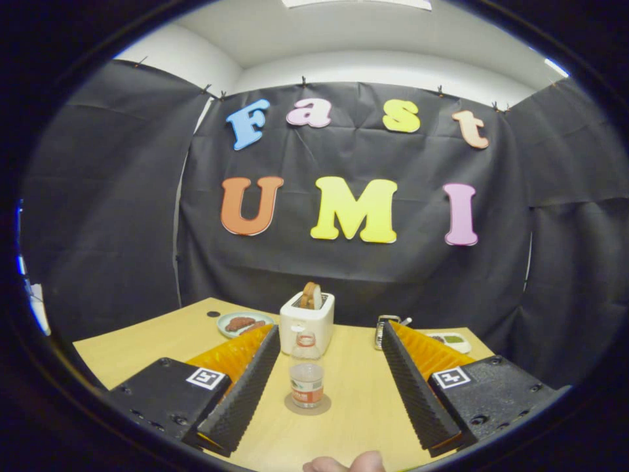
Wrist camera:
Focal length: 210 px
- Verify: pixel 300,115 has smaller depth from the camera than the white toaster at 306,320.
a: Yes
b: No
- b
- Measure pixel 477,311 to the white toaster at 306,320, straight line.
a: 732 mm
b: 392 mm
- a
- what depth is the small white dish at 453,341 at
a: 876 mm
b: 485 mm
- b
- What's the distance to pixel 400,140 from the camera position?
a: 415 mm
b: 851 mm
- b
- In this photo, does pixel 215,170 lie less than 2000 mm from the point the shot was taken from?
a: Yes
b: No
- a
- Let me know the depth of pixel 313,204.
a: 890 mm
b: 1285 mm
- a
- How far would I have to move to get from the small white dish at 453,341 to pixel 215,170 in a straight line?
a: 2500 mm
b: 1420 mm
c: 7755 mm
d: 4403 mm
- b
